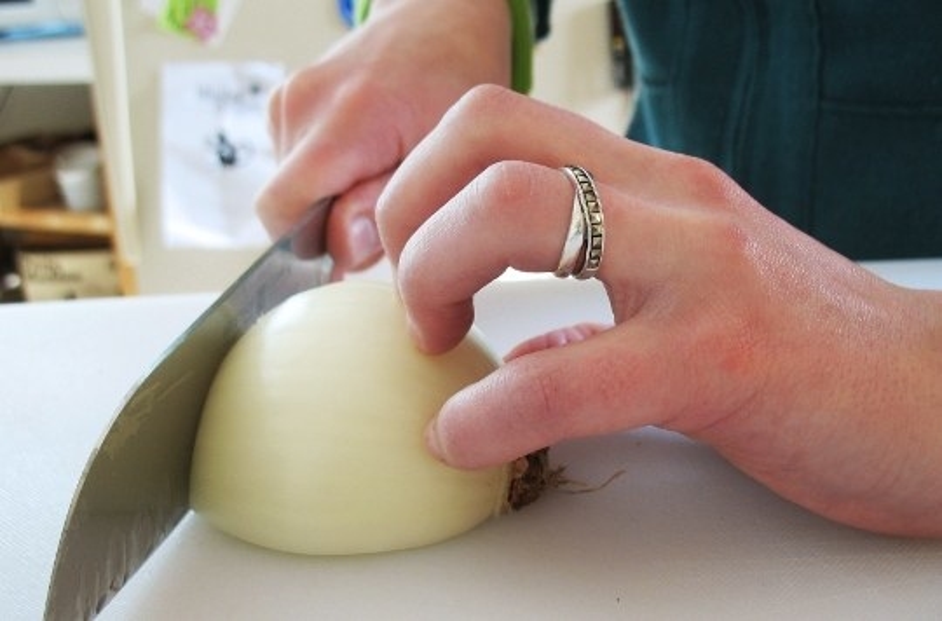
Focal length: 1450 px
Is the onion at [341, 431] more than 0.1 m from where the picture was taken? yes
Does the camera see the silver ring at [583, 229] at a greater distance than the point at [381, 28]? no
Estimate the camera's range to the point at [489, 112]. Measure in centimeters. 30.1 cm
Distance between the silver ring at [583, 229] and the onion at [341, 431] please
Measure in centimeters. 6.8 cm
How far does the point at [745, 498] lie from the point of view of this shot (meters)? 0.324 m
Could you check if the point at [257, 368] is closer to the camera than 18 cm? no
